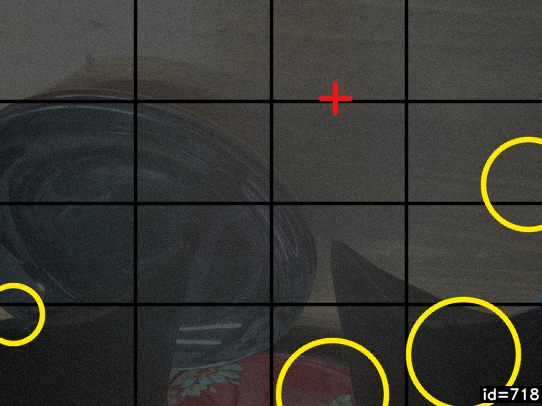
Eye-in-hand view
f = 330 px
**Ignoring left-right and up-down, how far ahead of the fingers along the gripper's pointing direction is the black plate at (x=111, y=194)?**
0.8 centimetres.

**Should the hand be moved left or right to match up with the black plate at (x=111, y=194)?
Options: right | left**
left

